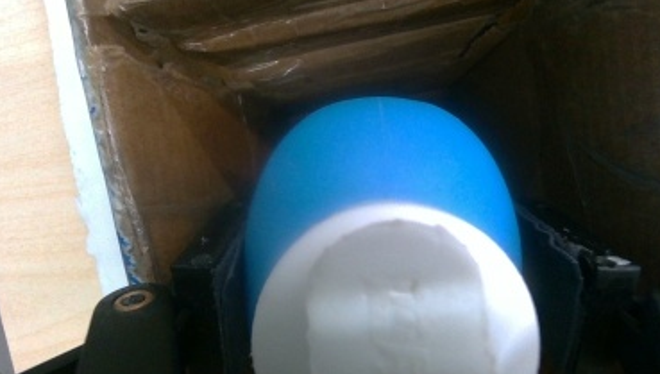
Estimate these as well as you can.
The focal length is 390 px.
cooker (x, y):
Cooker not visible
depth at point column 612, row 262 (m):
0.064
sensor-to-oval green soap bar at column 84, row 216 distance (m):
Not in view
